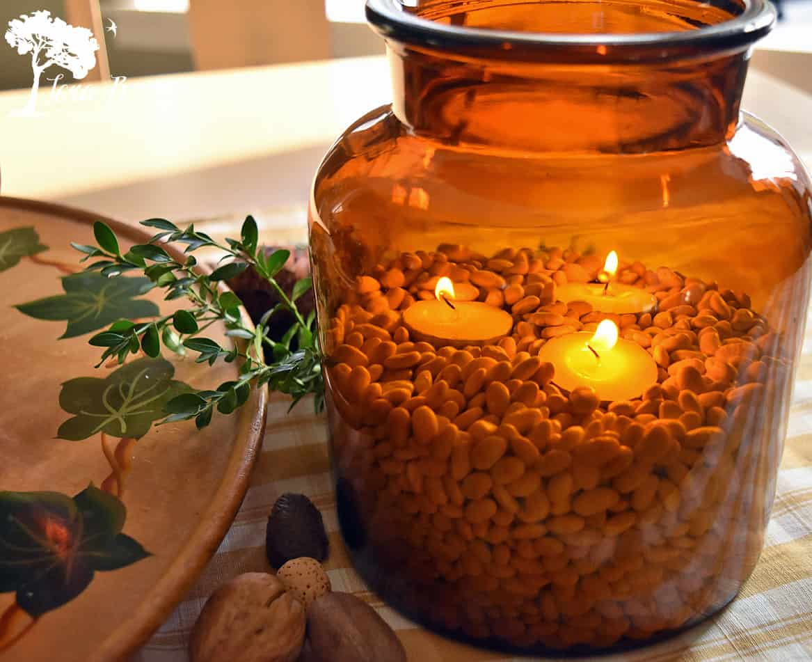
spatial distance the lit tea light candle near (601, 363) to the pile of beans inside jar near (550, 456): 3.6 cm
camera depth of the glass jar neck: 41.0 cm
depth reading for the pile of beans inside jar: 42.3 cm
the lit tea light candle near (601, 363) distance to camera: 43.8 cm
